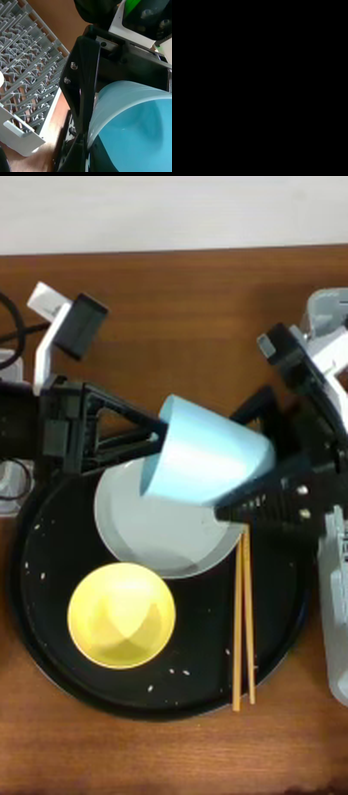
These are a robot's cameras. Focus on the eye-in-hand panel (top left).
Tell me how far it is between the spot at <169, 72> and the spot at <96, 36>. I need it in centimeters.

8.2

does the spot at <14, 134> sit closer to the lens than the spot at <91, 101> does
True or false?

False.

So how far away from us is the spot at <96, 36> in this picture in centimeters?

16.0

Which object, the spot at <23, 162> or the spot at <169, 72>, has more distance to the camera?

spot at <23, 162>

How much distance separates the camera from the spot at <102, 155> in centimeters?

6.6

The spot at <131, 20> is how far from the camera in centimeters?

13.9

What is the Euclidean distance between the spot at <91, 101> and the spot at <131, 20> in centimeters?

8.3

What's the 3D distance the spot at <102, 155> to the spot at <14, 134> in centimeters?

38.8

